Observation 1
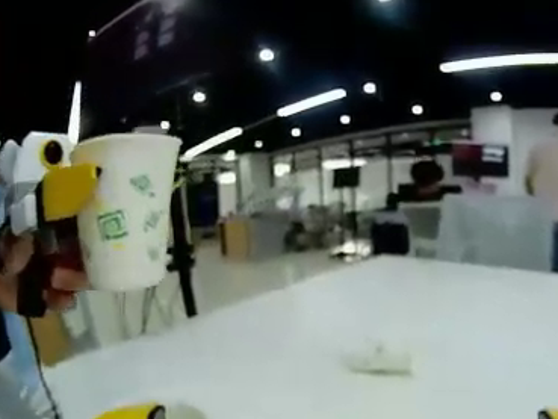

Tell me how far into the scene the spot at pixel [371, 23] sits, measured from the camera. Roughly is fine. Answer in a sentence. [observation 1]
Looking through the camera, the spot at pixel [371, 23] is about 10ft away.

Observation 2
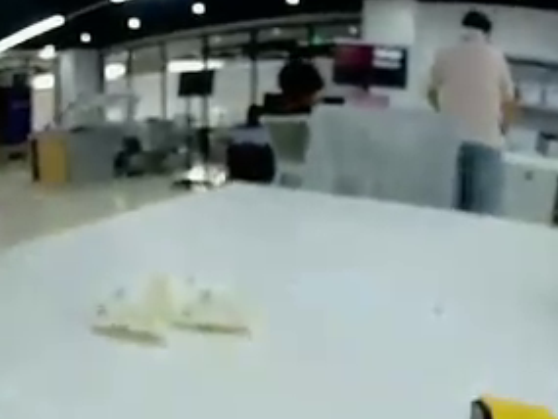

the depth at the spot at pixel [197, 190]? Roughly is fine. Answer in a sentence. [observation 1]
The distance from the camera to the spot at pixel [197, 190] is 21ft.

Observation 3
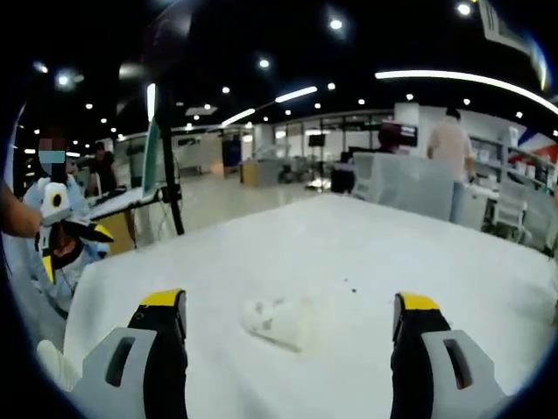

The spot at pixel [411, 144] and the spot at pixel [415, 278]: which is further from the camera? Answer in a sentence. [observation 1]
As for the spot at pixel [411, 144] and the spot at pixel [415, 278], the farther away is the spot at pixel [411, 144].

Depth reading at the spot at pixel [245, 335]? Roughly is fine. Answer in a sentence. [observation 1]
The camera's distance to the spot at pixel [245, 335] comes out to 2ft.

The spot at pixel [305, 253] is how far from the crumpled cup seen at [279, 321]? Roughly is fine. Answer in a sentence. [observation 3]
The 3D distance between the crumpled cup seen at [279, 321] and the spot at pixel [305, 253] comes to 1ft.

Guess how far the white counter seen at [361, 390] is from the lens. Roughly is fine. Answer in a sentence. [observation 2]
Seen from the camera, the white counter seen at [361, 390] lies at a depth of 1ft.

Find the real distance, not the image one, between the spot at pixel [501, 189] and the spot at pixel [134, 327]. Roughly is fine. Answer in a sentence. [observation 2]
From the spot at pixel [501, 189] to the spot at pixel [134, 327] it is 8ft.

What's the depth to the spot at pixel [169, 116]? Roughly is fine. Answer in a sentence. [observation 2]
The distance between the lens and the spot at pixel [169, 116] is 19ft.

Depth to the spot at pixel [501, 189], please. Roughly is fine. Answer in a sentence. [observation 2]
The spot at pixel [501, 189] lies at roughly 7ft from the camera.

